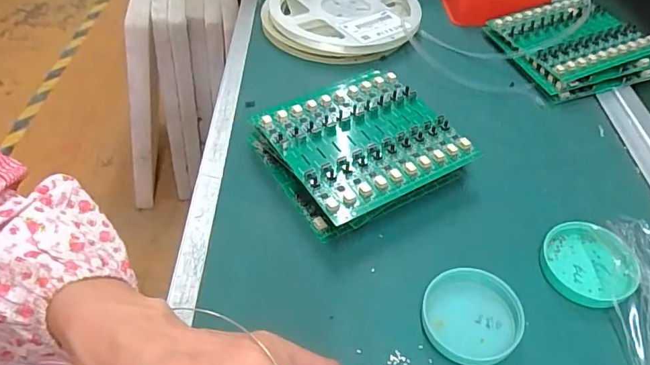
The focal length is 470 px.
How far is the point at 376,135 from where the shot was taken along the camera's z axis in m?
0.384

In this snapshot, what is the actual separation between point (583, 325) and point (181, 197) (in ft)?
3.985

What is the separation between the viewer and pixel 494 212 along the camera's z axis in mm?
373

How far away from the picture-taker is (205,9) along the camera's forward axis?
1.051 metres

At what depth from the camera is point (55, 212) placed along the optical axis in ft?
1.014

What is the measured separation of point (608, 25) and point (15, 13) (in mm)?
2296

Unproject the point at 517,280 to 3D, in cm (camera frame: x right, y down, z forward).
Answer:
(13.6, 6.9, 31.8)

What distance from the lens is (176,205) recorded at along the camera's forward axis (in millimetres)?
1388

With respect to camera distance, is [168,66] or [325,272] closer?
[325,272]

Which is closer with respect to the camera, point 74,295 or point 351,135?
point 74,295

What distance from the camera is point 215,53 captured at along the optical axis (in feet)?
3.393

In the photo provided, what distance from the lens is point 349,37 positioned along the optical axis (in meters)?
0.512

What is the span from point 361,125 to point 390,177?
2.55 inches

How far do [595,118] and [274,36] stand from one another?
0.351m

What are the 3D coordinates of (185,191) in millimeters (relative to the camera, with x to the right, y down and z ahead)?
(-379, 26, 1341)

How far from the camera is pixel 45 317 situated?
261 millimetres

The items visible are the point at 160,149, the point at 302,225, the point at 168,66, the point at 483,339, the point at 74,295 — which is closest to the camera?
the point at 74,295

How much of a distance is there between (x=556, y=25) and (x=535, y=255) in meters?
0.320

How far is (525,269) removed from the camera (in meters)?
0.325

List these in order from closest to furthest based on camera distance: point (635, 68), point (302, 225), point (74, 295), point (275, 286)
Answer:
point (74, 295) → point (275, 286) → point (302, 225) → point (635, 68)

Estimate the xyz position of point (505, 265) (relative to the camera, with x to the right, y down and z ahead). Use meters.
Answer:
(0.131, 0.060, 0.328)

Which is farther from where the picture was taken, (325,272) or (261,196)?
(261,196)

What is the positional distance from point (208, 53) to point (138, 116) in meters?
0.228
